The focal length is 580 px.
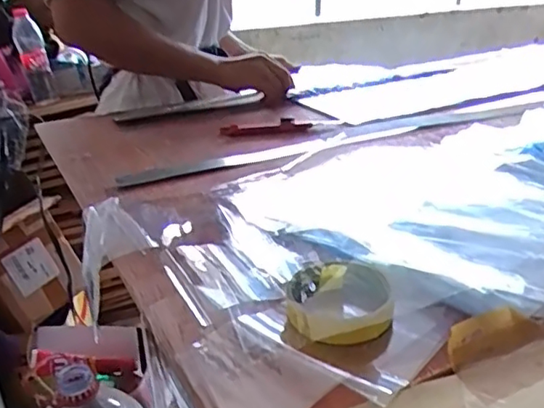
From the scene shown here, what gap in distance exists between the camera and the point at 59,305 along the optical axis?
4.364 feet

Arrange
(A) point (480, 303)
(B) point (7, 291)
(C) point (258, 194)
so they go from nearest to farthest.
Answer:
(A) point (480, 303)
(C) point (258, 194)
(B) point (7, 291)

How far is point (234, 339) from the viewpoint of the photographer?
42.0cm

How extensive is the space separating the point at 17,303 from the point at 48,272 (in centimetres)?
9.0

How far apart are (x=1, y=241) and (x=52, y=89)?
40.2 centimetres

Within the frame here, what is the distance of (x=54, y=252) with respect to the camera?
4.280 ft

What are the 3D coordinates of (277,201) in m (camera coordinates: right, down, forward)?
(0.006, -0.003, 0.688)

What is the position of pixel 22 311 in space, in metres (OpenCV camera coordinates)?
(-0.532, 0.230, 1.256)

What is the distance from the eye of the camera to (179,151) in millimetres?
796

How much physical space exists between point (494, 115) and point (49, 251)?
0.972 metres

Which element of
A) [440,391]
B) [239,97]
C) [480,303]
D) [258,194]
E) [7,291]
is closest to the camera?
[440,391]

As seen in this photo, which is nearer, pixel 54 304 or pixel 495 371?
pixel 495 371

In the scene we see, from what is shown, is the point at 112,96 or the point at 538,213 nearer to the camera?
the point at 538,213

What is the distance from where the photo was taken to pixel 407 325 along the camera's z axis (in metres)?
0.437

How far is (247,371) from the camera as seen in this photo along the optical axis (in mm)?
393

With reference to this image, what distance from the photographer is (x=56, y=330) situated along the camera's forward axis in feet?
4.227

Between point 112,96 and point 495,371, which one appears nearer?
point 495,371

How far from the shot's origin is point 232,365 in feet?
1.310

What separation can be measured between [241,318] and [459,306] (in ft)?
0.539

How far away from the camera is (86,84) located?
1359 millimetres

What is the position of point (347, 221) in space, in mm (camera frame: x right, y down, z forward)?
(96, 22, 725)

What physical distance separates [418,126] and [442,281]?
44.7cm

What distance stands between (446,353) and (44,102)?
118.5 centimetres
